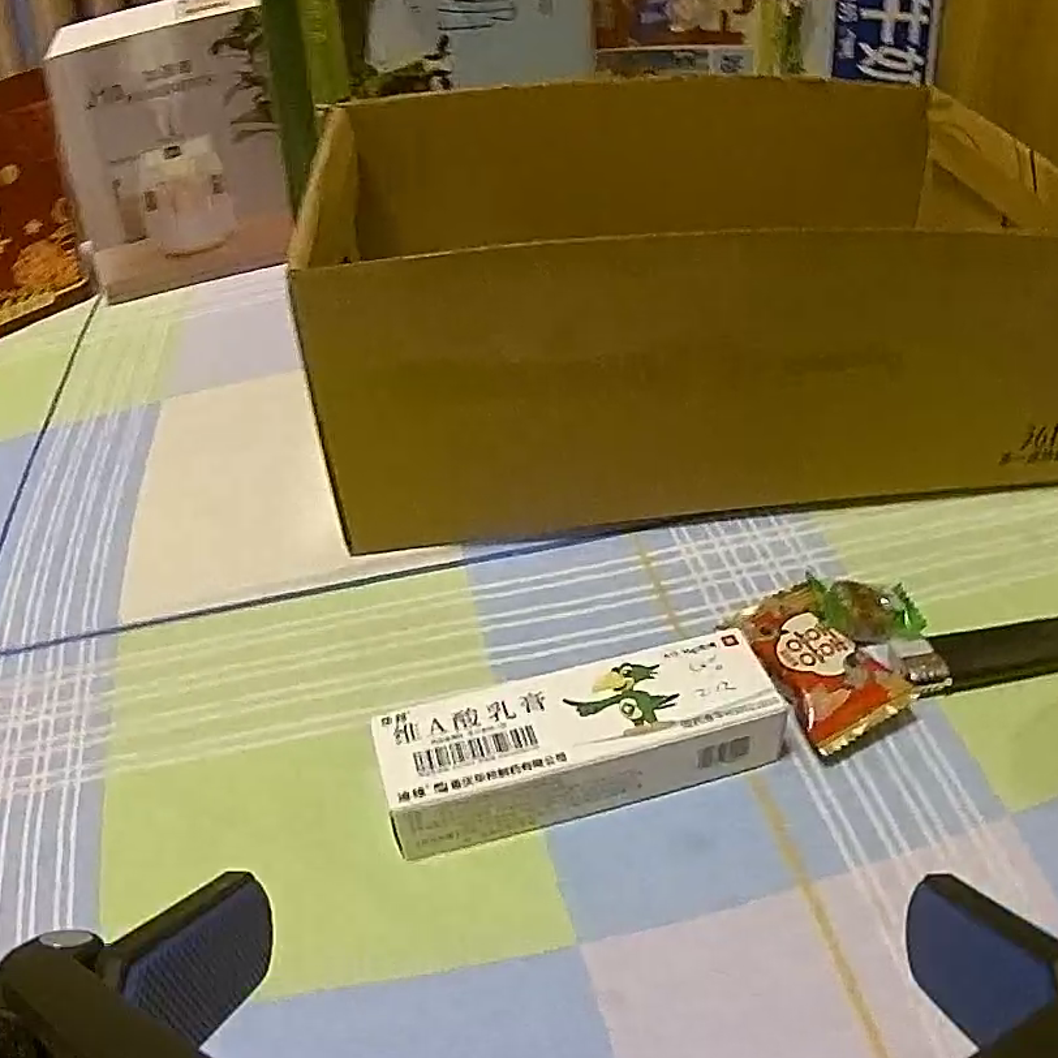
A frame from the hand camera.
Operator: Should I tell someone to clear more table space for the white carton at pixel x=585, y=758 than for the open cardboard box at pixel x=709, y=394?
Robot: no
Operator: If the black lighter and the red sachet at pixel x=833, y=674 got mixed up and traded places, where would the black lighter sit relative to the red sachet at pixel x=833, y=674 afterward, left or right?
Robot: left
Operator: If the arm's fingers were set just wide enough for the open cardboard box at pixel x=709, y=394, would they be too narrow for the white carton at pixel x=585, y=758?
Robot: no
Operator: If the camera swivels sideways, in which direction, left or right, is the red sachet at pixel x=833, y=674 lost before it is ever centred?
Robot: left
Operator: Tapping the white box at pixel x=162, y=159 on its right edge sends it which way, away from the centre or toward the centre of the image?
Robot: away from the centre
